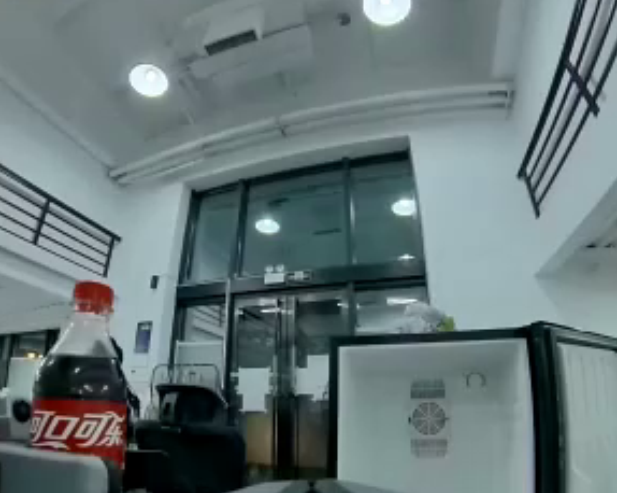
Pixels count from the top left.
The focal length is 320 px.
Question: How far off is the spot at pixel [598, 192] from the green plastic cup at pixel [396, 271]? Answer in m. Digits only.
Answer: Not found.

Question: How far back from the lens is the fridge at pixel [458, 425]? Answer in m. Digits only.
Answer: 0.67

